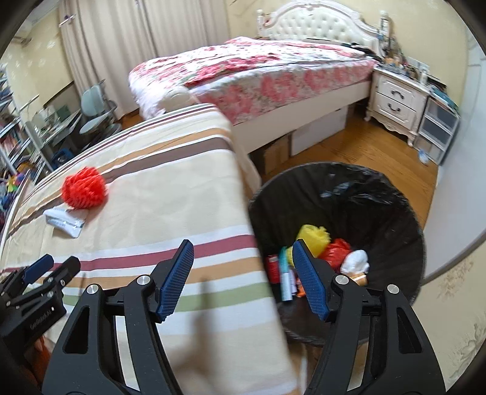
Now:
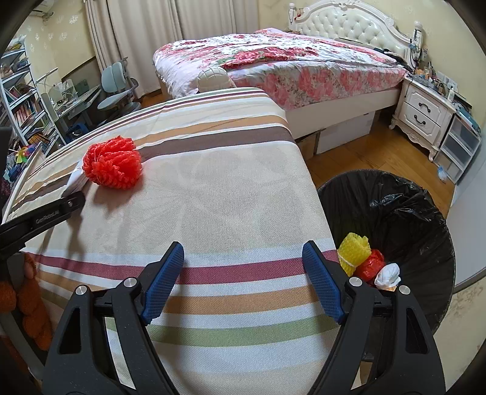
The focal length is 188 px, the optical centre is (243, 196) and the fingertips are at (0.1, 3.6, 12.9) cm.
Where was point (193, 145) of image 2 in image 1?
[149, 163]
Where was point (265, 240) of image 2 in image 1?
[189, 230]
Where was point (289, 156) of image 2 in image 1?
[218, 162]
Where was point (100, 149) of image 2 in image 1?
[73, 178]
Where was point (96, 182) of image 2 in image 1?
[74, 203]
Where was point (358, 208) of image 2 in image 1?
[310, 200]
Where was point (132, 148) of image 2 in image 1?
[96, 173]
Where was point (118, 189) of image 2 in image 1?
[91, 205]
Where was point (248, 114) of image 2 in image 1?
[193, 131]
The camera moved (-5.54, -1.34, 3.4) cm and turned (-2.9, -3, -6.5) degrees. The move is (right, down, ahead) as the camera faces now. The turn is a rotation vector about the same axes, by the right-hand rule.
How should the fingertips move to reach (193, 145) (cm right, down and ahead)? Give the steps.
Same point in image 1: (149, 163)
Lens distortion: too large to triangulate
Depth by eye ≈ 19.8 cm
Right of the camera ≈ -5.6 cm
Down from the camera ≈ -5.7 cm
Offset = (right, down, depth) - fingertips = (-5.6, -5.7, 19.8) - (0.1, 3.6, 12.9) = (-5.7, -9.3, 6.9) cm
Would closing now pinch that exact spot? no
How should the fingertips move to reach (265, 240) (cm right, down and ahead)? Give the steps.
Same point in image 1: (189, 230)
Lens distortion: small
Without the rotation = (189, 230) rotated by (2.9, 3, 6.5) degrees = (197, 214)
Parallax in x = 197 - 265 = -68 px
Pixels from centre = 197 - 243 = -46 px
Depth = (focal length · move right - pixels from centre · move ahead) / parallax = (188 · (-5.54) - (-46) · 3.4) / (-68) = (-1041.52 - (-156.4)) / (-68) = -885.12 / (-68) = 13.0 cm
Right of the camera ≈ 1.6 cm
Down from the camera ≈ 3.2 cm
Offset = (right, down, depth) - fingertips = (1.6, 3.2, 13.0) - (0.1, 3.6, 12.9) = (1.5, -0.4, 0.1) cm
Would closing now pinch that exact spot? yes
